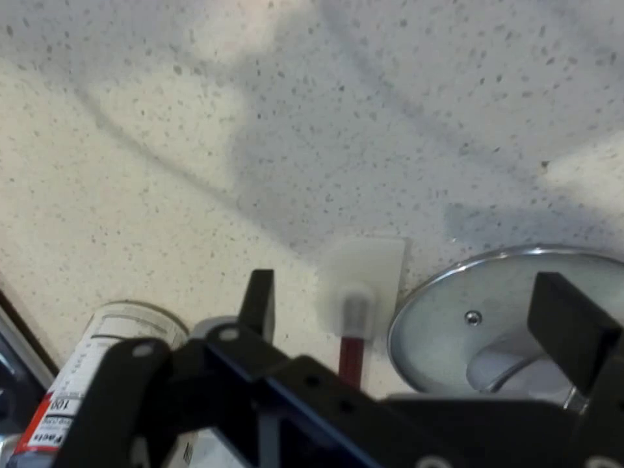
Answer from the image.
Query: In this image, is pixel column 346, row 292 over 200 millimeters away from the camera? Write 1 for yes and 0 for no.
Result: 1
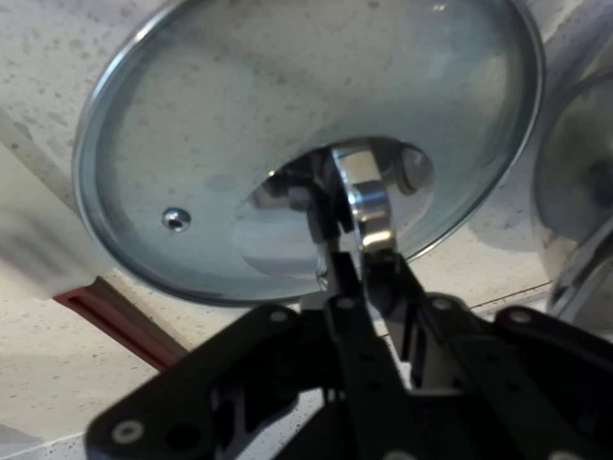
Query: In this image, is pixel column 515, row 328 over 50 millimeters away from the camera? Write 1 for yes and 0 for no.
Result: 1
